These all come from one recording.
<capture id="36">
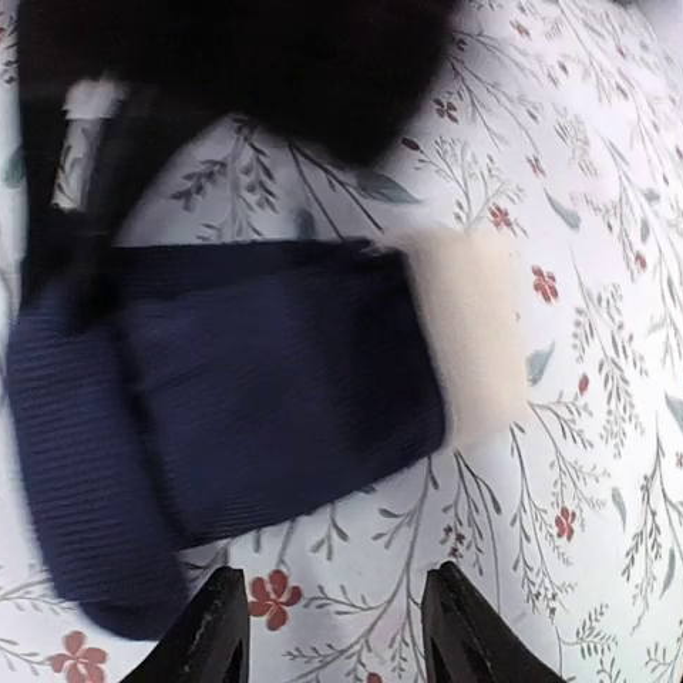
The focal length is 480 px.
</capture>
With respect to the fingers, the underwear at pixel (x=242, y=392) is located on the left.
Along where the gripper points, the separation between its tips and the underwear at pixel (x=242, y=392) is 4 cm.
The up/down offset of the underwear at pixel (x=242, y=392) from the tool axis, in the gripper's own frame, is 2 cm up.
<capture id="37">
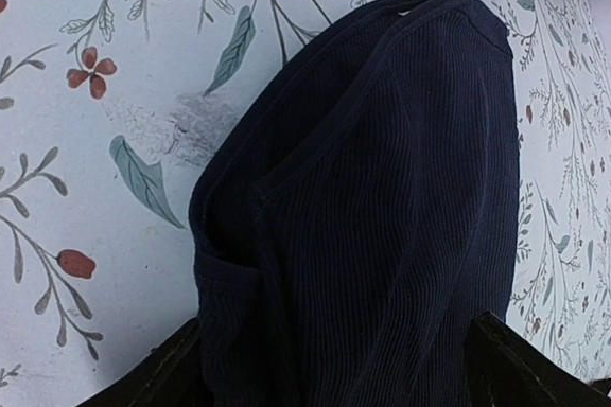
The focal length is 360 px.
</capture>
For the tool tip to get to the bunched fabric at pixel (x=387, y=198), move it 2 cm to the right, 2 cm up and 4 cm forward.
